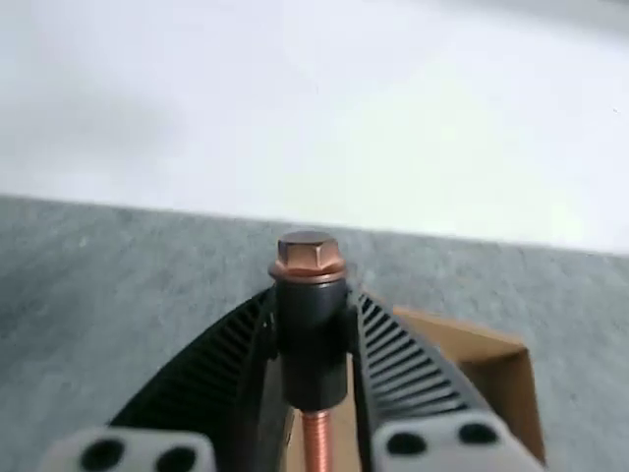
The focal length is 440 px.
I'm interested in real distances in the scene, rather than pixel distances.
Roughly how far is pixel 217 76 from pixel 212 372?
10.38 inches

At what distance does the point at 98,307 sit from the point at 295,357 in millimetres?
239

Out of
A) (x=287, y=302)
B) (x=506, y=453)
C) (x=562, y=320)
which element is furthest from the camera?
(x=562, y=320)

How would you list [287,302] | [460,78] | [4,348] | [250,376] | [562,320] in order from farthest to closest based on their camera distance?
1. [562,320]
2. [460,78]
3. [4,348]
4. [287,302]
5. [250,376]

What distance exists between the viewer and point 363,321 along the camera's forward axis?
117mm

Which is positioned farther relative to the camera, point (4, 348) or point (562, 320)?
point (562, 320)

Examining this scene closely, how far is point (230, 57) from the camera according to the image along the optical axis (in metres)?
0.309

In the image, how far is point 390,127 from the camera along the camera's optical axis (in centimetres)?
36.0

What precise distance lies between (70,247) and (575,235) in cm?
48.1

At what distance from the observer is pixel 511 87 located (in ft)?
1.121

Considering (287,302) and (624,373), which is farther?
(624,373)

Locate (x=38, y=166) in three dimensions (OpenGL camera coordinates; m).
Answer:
(-0.216, 0.054, -0.349)

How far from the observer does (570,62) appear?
329mm

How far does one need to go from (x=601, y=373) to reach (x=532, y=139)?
0.211 m

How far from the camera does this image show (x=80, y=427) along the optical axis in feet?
0.868

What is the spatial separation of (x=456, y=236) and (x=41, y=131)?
0.379 meters

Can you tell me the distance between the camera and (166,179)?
373mm

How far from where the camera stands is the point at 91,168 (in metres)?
0.354

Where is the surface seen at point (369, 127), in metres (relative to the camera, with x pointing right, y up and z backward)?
(0.044, 0.087, -0.358)

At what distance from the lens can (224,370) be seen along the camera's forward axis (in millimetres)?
102

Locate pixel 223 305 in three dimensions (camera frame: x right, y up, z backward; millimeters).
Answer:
(-69, -53, -337)

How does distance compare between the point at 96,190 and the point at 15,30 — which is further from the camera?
the point at 96,190

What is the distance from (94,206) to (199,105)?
126 mm
